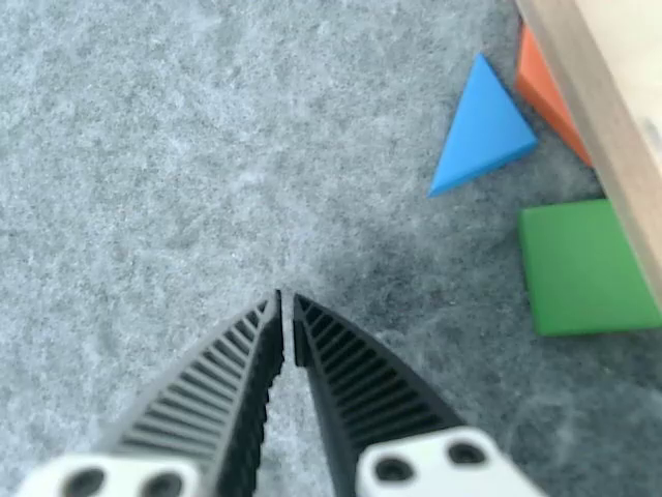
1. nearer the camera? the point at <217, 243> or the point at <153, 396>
point at <153, 396>
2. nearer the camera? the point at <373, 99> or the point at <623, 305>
point at <623, 305>
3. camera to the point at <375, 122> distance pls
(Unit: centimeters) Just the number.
14.4
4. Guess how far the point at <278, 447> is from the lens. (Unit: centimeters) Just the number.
13.7
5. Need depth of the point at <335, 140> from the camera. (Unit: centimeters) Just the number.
14.6
